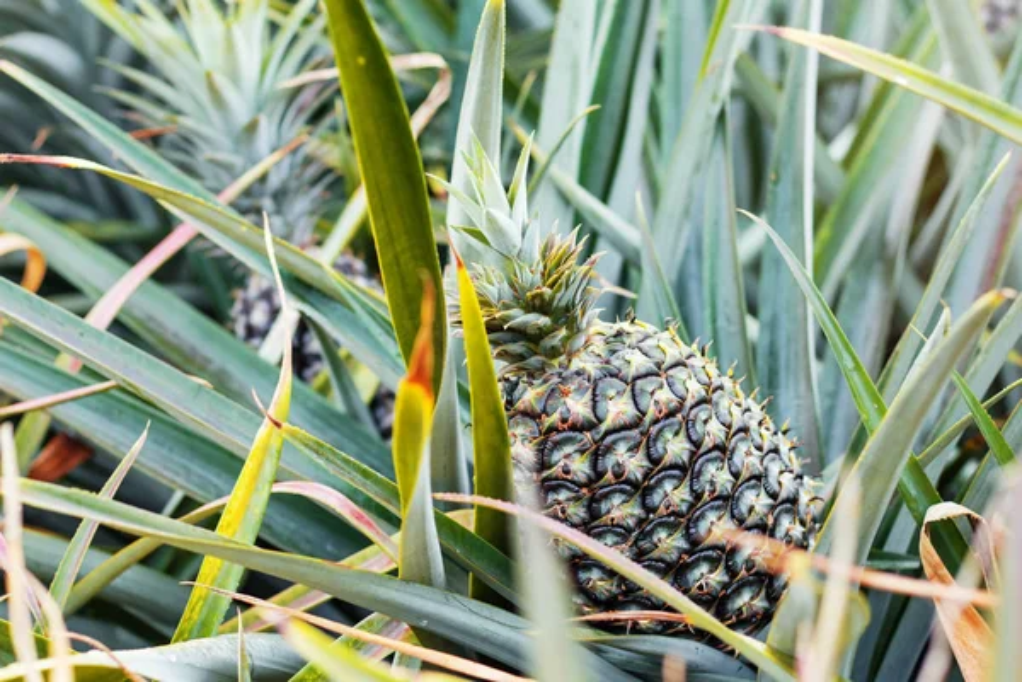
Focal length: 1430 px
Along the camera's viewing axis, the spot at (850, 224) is 86.6 cm out.
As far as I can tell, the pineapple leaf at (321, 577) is 59.1 cm from the camera.
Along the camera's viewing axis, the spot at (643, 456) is 65.3 cm out.
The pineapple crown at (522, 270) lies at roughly 66.1 cm from the camera.
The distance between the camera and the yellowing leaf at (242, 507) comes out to 64.4 cm.
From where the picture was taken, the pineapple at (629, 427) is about 65.6 cm away.
